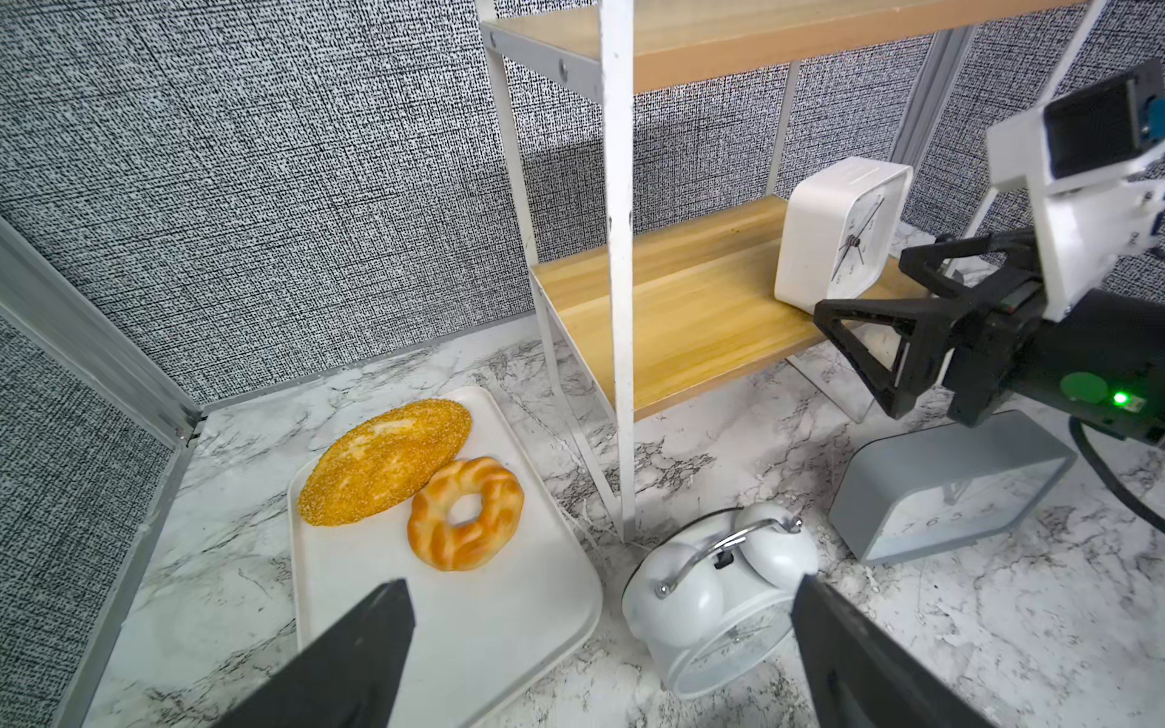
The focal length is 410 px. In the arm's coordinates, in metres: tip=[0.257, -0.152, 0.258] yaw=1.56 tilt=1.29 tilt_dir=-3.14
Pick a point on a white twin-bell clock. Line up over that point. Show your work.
White twin-bell clock: at (717, 599)
Going straight down, the gripper lands: below the image
Error right in the image ≈ 0.058 m
Error up in the image ≈ 0.044 m
Image right, in the arm's axes = (cos(yaw), sin(yaw)) = (cos(1.56), sin(1.56)) = (0.011, 1.000)
Image up, in the arm's axes = (-sin(yaw), cos(yaw)) = (-1.000, 0.011)
Move = error right × image right + error up × image up = 0.058 × (0.011, 1.000) + 0.044 × (-1.000, 0.011) = (-0.043, 0.058) m
Goal = tip + move = (0.257, -0.152) + (-0.043, 0.058) = (0.214, -0.094) m
Distance to move = √((-0.043)² + 0.058²) = 0.072 m
Lined up before the move (within 0.02 m)? 0.072 ≥ 0.02, so no
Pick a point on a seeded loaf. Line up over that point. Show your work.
Seeded loaf: at (383, 462)
Going straight down, the gripper lands: below the image
Error right in the image ≈ -0.206 m
Error up in the image ≈ 0.184 m
Image right, in the arm's axes = (cos(yaw), sin(yaw)) = (cos(1.56), sin(1.56)) = (0.011, 1.000)
Image up, in the arm's axes = (-sin(yaw), cos(yaw)) = (-1.000, 0.011)
Move = error right × image right + error up × image up = -0.206 × (0.011, 1.000) + 0.184 × (-1.000, 0.011) = (-0.186, -0.204) m
Goal = tip + move = (0.257, -0.152) + (-0.186, -0.204) = (0.071, -0.356) m
Distance to move = √((-0.186)² + (-0.204)²) = 0.276 m
Lined up before the move (within 0.02 m)? 0.276 ≥ 0.02, so no
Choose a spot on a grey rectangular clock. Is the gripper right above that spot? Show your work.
Grey rectangular clock: at (945, 492)
Going straight down, the gripper lands: below the image
Error right in the image ≈ 0.230 m
Error up in the image ≈ 0.113 m
Image right, in the arm's axes = (cos(yaw), sin(yaw)) = (cos(1.56), sin(1.56)) = (0.011, 1.000)
Image up, in the arm's axes = (-sin(yaw), cos(yaw)) = (-1.000, 0.011)
Move = error right × image right + error up × image up = 0.230 × (0.011, 1.000) + 0.113 × (-1.000, 0.011) = (-0.110, 0.231) m
Goal = tip + move = (0.257, -0.152) + (-0.110, 0.231) = (0.147, 0.079) m
Distance to move = √((-0.110)² + 0.231²) = 0.256 m
Lined up (within 0.02 m)? 0.256 ≥ 0.02, so no
